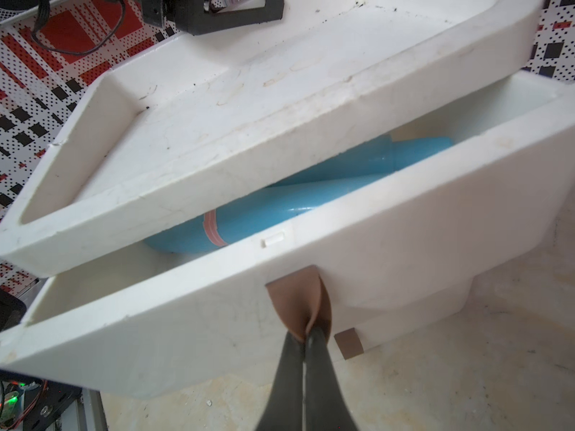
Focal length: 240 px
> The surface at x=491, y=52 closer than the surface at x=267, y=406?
No.
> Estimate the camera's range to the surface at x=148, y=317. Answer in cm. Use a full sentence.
The surface at x=148, y=317 is at a depth of 10.1 cm.
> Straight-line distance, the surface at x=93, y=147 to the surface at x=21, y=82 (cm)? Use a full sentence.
The surface at x=93, y=147 and the surface at x=21, y=82 are 55.5 cm apart.
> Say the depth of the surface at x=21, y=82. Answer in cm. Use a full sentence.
The camera is separated from the surface at x=21, y=82 by 52.4 cm.
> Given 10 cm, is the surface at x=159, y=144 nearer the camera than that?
No.
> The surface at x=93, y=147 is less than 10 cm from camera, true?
No.
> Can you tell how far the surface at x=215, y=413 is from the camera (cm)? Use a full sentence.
The surface at x=215, y=413 is at a depth of 27.5 cm.
